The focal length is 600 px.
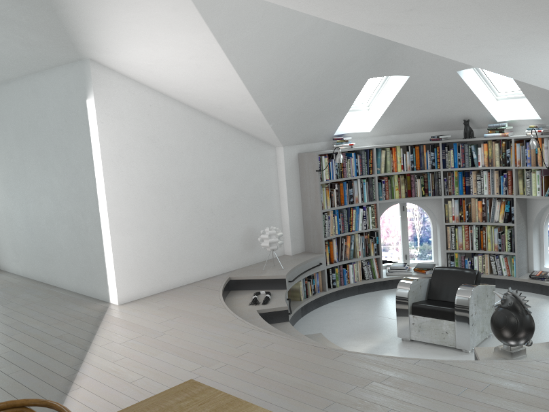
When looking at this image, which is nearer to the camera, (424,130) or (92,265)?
(92,265)

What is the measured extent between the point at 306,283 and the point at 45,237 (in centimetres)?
340

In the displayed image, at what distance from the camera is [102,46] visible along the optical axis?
568 centimetres

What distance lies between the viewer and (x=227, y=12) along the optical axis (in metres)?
4.73

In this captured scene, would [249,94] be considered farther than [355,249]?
No

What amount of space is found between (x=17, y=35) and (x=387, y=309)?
536 centimetres

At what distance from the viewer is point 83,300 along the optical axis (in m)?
6.75

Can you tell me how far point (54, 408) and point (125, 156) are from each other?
13.8 feet

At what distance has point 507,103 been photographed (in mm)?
8076

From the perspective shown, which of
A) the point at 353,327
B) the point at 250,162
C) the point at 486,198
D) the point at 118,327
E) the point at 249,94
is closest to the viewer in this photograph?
the point at 118,327

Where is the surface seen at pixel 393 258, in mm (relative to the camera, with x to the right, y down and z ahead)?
(4980, 2173, 25394)

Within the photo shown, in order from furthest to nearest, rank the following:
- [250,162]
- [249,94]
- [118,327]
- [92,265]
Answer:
[250,162], [92,265], [249,94], [118,327]

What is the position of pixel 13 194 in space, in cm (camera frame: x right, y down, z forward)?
(-351, -15, 800)

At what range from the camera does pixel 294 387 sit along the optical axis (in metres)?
4.14

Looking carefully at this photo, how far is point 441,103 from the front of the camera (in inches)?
316

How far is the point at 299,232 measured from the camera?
27.1 feet

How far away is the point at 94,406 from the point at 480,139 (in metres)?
6.14

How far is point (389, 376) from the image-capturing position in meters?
4.21

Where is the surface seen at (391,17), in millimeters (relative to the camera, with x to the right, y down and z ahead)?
(784, -1264, 4056)

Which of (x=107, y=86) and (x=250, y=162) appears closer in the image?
(x=107, y=86)

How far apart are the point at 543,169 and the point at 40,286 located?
6.54 m

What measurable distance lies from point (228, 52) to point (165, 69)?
0.96m

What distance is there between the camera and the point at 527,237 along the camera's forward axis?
8.32 m
